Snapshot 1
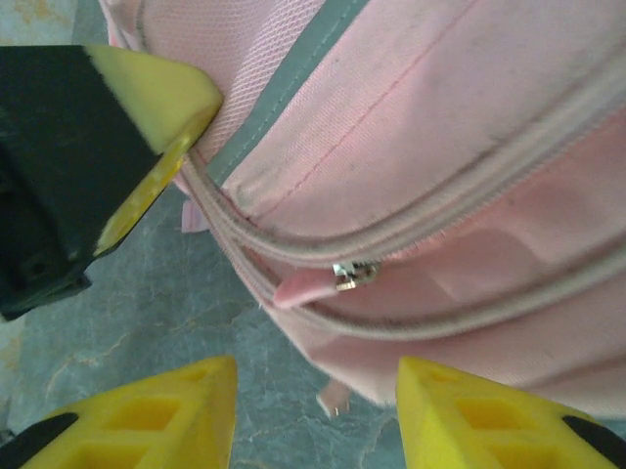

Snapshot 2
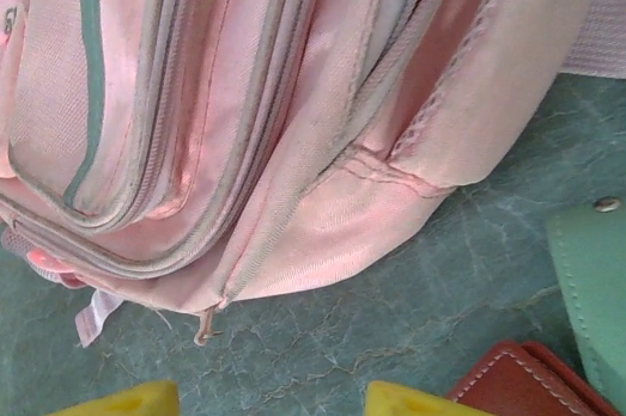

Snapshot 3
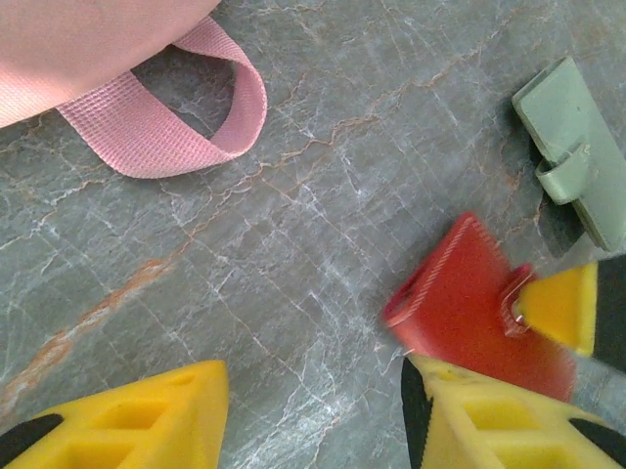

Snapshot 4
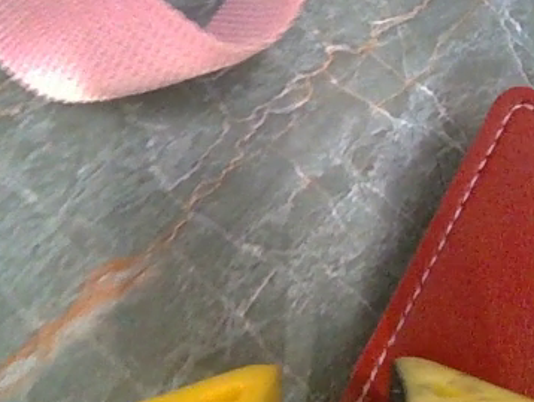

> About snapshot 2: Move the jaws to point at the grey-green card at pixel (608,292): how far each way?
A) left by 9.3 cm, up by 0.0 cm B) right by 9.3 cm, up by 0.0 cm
B
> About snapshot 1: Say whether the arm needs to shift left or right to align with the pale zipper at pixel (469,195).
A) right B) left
A
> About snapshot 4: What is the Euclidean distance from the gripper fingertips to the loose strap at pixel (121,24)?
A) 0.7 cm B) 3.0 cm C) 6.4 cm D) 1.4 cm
C
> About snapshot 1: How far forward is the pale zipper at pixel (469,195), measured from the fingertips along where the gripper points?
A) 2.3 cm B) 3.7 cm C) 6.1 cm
A
